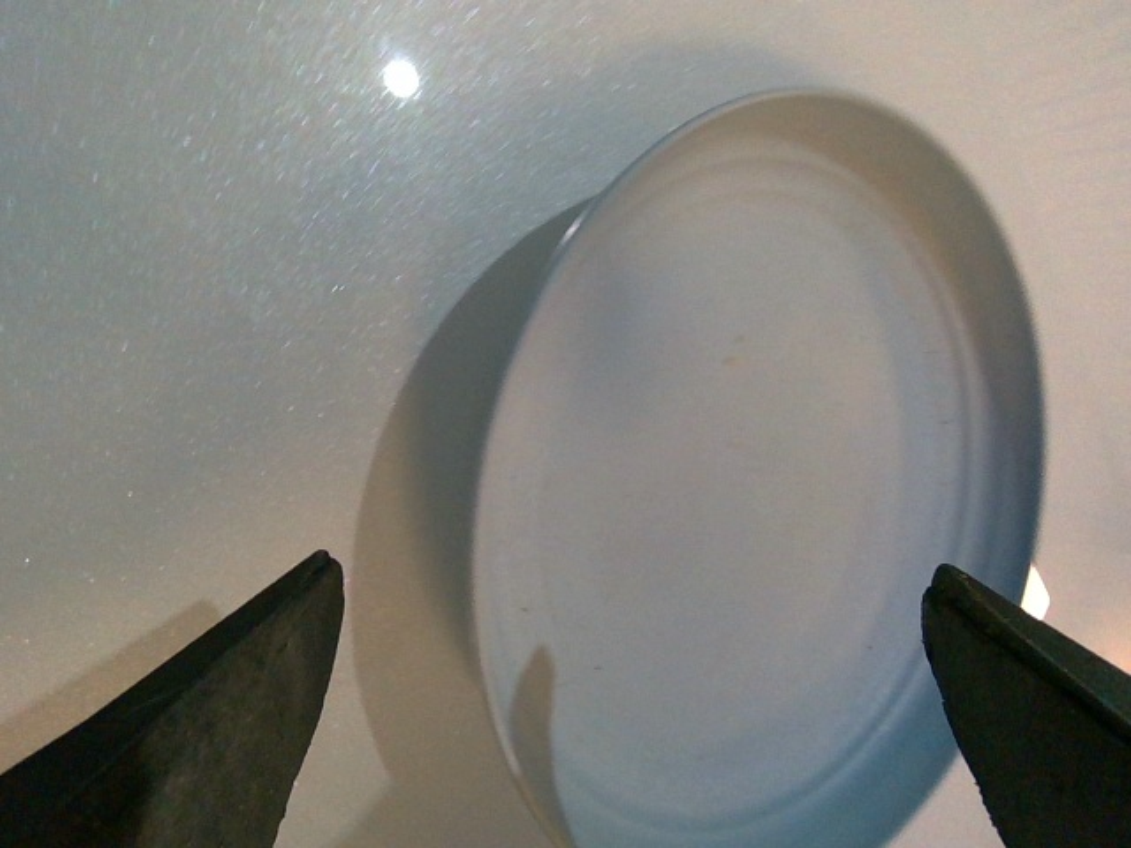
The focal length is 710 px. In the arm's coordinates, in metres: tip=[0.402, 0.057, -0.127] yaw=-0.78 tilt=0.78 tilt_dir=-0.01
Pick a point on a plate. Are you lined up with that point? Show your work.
Plate: at (767, 414)
Where the gripper would land if lowered straight down: (440, 527)
Gap right in the image ≈ 0.089 m
Gap up in the image ≈ 0.026 m
Image right, in the arm's axes = (cos(yaw), sin(yaw)) = (cos(-0.78), sin(-0.78)) = (0.711, -0.703)
Image up, in the arm's axes = (-sin(yaw), cos(yaw)) = (0.703, 0.711)
Move = gap right · image right + gap up · image up = 0.089 · (0.711, -0.703) + 0.026 · (0.703, 0.711) = (0.082, -0.044) m
Goal = tip + move = (0.402, 0.057) + (0.082, -0.044) = (0.484, 0.013) m
Distance to move = √(0.082² + (-0.044)²) = 0.093 m
Lined up (within 0.02 m)? 0.093 ≥ 0.02, so no
